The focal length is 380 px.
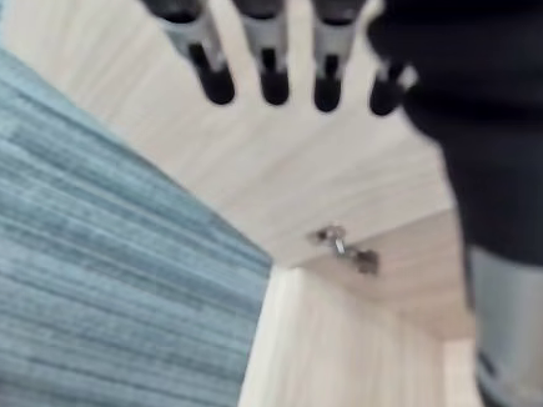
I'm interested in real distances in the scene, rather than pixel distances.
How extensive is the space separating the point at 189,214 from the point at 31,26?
0.269 meters

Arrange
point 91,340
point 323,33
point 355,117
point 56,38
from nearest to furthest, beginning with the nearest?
point 323,33, point 355,117, point 56,38, point 91,340

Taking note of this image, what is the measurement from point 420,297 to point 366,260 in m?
0.133

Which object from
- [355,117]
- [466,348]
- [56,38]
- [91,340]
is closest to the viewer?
[355,117]

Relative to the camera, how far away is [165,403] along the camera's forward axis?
459mm

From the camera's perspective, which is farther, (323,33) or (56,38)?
(56,38)

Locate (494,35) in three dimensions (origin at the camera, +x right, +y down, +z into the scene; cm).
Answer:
(2.6, -2.0, 4.0)

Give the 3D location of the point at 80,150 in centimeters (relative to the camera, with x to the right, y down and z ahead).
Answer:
(-23.0, -6.7, 49.6)

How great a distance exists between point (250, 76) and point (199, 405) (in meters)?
0.382

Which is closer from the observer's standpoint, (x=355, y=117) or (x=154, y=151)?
(x=355, y=117)

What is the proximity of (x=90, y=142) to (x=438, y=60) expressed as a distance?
52.4cm

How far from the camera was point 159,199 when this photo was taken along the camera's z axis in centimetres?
53.1

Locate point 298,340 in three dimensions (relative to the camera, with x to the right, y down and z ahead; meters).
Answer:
(0.036, 0.174, 0.497)

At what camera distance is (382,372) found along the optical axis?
0.557 metres

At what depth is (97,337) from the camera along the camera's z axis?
1.455 feet

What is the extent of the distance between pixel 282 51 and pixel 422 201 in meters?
0.264

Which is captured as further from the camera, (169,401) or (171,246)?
(171,246)

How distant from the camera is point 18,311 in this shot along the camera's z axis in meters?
0.414

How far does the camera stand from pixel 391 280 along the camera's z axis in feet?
1.661

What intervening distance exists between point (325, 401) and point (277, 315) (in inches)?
4.73

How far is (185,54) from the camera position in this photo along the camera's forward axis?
0.124m

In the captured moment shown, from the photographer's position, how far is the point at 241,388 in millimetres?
512

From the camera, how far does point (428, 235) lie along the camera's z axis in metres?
0.391
